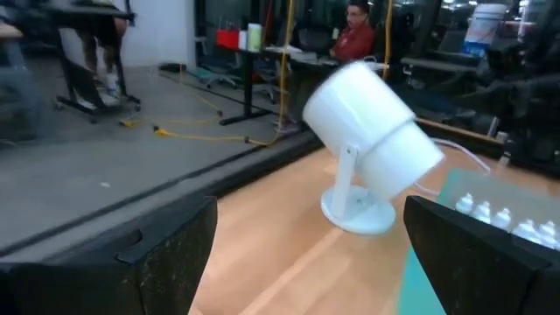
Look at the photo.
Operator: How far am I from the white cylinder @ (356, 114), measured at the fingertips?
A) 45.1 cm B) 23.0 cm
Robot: B
